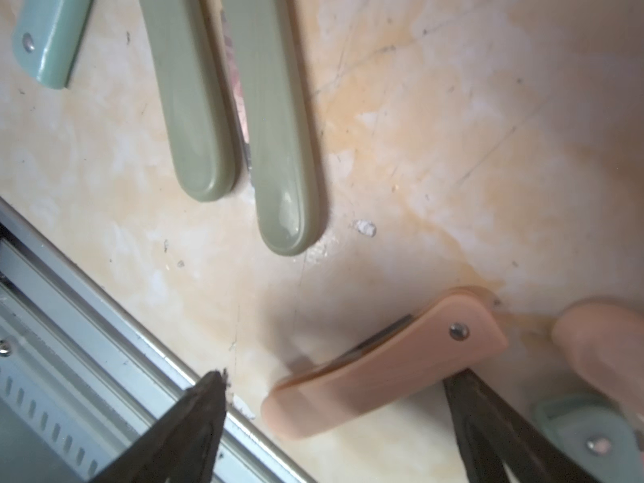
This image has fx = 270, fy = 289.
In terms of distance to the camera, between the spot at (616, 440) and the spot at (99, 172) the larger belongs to the spot at (99, 172).
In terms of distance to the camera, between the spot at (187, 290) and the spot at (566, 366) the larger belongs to the spot at (187, 290).
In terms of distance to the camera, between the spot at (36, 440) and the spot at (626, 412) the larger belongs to the spot at (36, 440).
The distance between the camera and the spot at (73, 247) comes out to 0.15 m.
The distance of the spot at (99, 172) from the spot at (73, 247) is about 0.04 m.
